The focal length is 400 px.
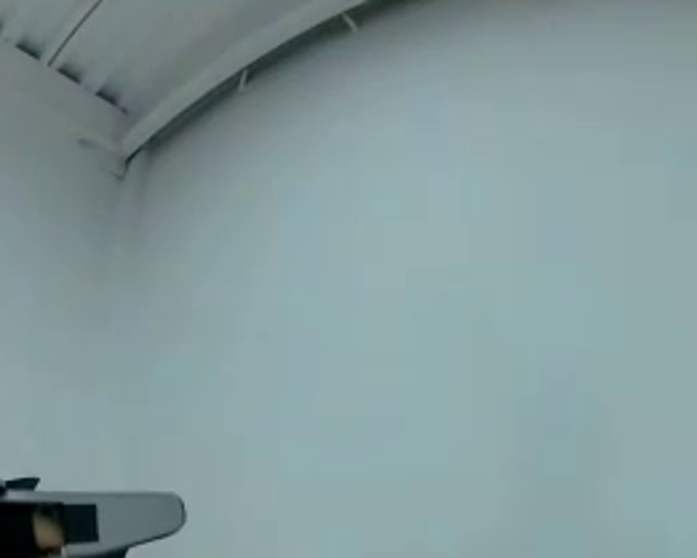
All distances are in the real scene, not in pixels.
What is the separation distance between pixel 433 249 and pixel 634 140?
0.57m

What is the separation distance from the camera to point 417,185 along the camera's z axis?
45.92 inches

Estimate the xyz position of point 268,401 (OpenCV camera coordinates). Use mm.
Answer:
(-244, 339, 1203)

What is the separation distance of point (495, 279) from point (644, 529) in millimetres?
657

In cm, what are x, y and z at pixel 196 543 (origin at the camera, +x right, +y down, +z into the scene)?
(-57.8, 80.7, 123.3)

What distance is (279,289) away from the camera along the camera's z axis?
1.33 meters

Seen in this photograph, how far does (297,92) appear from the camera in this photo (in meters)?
1.72

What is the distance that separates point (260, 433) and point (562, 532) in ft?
2.90

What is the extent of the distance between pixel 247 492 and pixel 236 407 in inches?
10.20

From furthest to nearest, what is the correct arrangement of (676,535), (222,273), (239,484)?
1. (222,273)
2. (239,484)
3. (676,535)

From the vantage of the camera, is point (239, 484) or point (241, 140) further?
point (241, 140)

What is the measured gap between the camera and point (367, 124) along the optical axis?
54.92 inches

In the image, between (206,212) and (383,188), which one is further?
(206,212)

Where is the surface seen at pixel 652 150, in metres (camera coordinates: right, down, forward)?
(0.673, -0.366, 0.816)

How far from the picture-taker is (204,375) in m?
1.42

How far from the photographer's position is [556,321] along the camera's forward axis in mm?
794

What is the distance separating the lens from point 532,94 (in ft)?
3.54

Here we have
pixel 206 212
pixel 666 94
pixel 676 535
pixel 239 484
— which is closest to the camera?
pixel 676 535

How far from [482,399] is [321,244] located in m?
0.69

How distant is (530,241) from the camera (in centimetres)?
90.6

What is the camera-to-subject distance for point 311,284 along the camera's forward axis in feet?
4.13

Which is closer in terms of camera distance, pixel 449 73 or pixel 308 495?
pixel 308 495

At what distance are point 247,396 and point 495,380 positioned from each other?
77.4 centimetres
